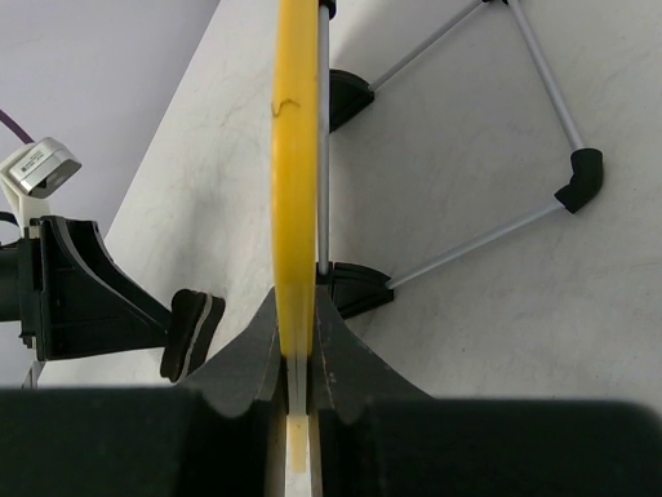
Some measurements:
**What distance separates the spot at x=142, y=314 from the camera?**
~354 mm

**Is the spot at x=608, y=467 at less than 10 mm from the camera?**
Nope

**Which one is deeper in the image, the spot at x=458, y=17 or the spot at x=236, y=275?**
The spot at x=236, y=275

